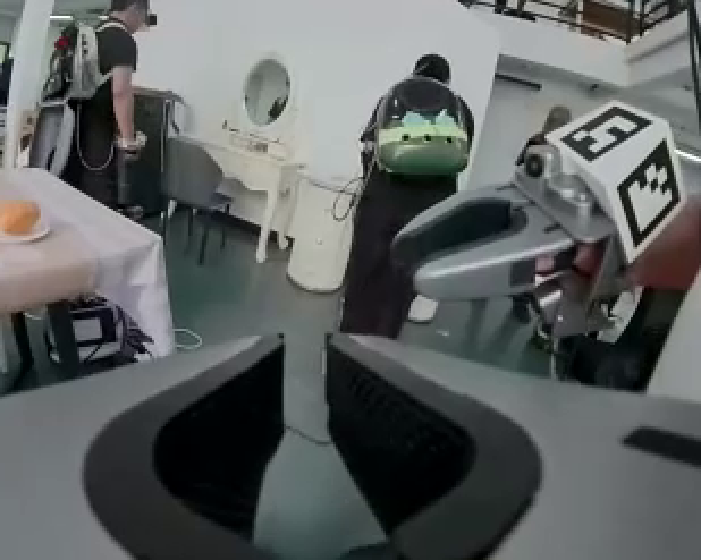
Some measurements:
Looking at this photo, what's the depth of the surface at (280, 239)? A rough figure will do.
Roughly 2.8m.
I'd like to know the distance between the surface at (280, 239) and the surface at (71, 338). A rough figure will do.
approx 2.1m
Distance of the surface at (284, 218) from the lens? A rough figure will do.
The depth is 2.7m.
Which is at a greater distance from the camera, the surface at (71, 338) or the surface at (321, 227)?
Looks like the surface at (321, 227).
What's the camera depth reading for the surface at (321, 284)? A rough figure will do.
2.3m.
